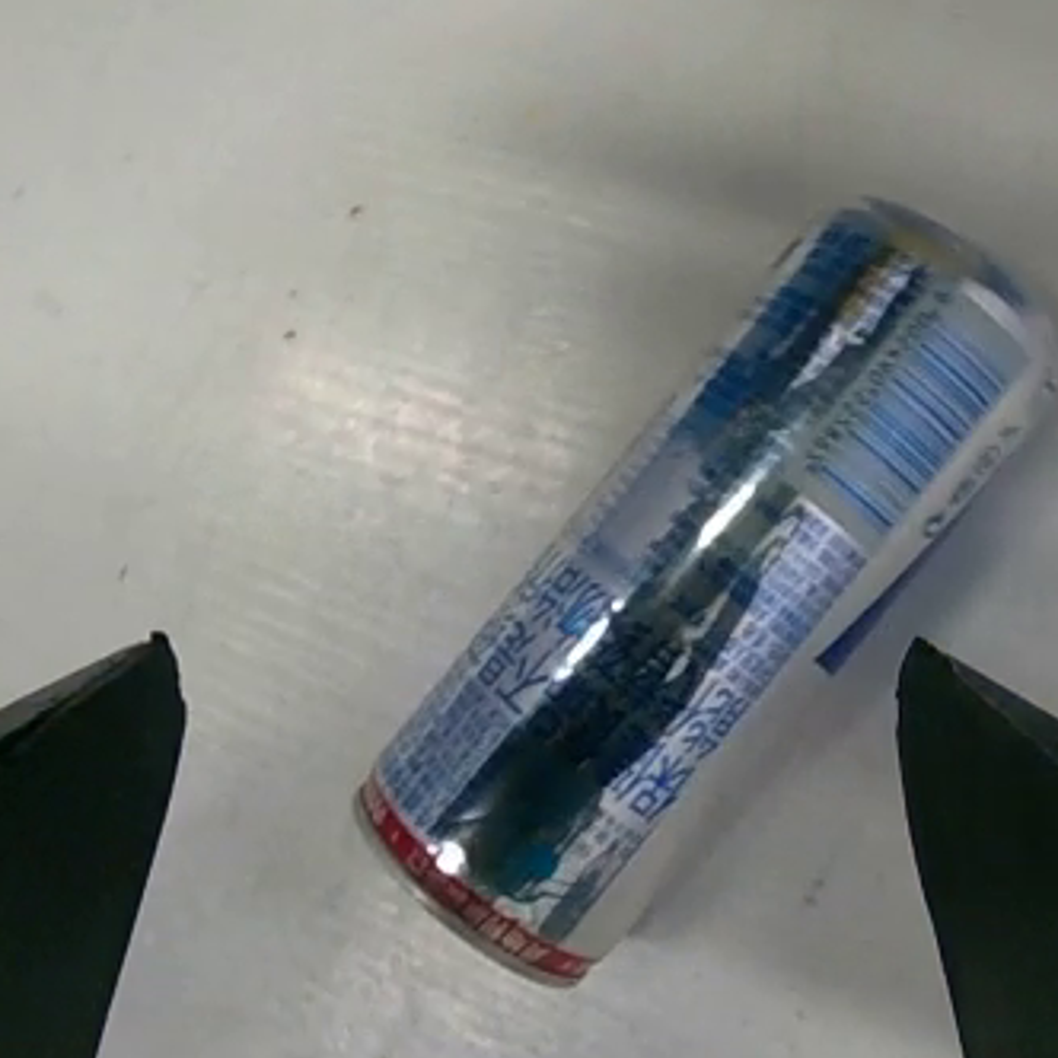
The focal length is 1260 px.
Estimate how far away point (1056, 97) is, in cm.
24.5
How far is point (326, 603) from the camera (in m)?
0.262
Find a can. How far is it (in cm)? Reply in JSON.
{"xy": [893, 364], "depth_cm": 18.6}
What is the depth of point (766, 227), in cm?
25.4
